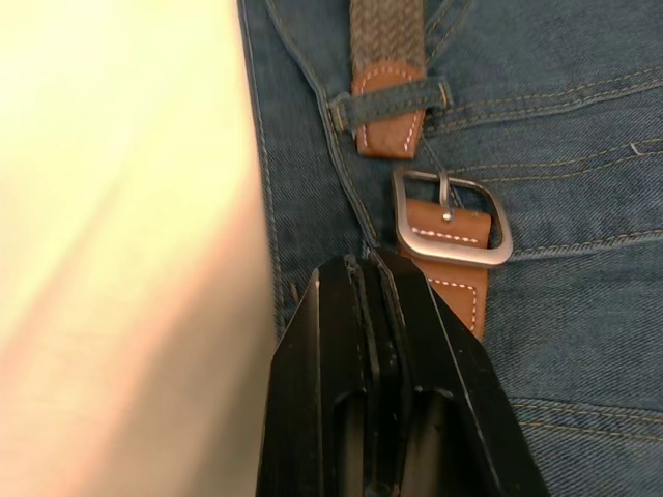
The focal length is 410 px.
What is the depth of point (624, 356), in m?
0.129
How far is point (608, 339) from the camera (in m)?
0.131
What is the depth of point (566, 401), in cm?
12.0
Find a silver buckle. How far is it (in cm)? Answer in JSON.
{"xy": [427, 249], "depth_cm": 12.7}
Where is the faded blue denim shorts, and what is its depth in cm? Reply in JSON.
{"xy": [553, 118], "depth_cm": 16.8}
